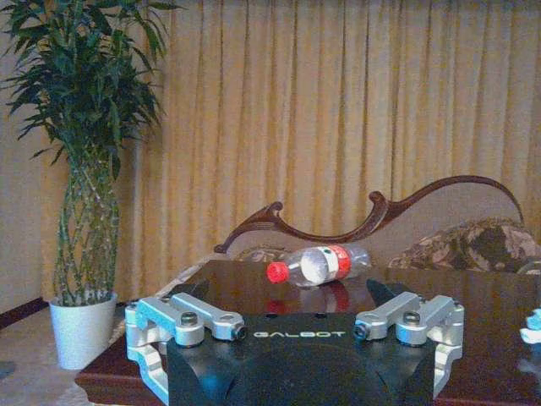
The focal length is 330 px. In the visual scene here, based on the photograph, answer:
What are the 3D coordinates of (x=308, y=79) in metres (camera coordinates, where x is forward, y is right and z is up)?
(2.357, 0.253, 0.911)

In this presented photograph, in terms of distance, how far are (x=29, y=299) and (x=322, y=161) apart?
235.3 centimetres

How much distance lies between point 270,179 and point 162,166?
0.795 metres

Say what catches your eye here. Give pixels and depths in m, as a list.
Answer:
- bottle (318, 264): 0.556 m

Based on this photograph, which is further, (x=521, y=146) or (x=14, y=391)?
(x=521, y=146)

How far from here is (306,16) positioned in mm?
2342

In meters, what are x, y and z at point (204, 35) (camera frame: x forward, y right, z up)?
(2.382, -0.492, 1.241)

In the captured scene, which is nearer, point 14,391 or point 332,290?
point 332,290

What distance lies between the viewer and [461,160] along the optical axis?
7.725 feet

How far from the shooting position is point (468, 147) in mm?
2349

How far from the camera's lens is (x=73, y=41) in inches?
63.88

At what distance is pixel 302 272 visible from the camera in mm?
546

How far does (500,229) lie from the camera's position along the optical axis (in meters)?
1.558

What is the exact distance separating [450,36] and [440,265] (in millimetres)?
1726

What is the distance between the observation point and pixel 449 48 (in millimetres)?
2331

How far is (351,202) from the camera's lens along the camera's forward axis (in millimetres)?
2351

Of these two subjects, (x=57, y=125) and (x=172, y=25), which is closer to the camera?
(x=57, y=125)

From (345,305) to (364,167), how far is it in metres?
2.008
